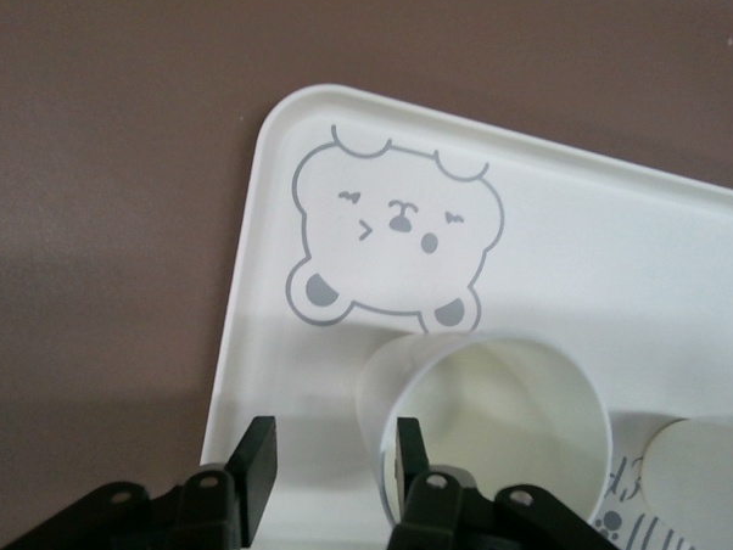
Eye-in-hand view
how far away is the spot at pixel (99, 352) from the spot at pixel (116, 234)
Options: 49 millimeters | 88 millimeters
49 millimeters
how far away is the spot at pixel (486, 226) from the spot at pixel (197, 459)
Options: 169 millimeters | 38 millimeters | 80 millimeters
169 millimeters
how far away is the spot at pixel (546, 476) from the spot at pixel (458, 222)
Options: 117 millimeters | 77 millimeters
117 millimeters
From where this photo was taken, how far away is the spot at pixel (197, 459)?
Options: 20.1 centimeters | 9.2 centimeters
20.1 centimeters
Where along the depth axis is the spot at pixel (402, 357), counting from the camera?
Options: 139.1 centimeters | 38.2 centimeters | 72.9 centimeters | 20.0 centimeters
20.0 centimeters
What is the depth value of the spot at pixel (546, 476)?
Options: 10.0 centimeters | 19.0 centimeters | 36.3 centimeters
19.0 centimeters
